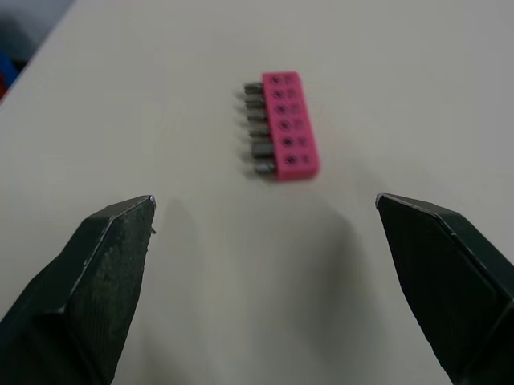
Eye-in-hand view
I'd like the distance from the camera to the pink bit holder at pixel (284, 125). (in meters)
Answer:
0.132m
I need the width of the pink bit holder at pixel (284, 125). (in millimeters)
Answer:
26mm
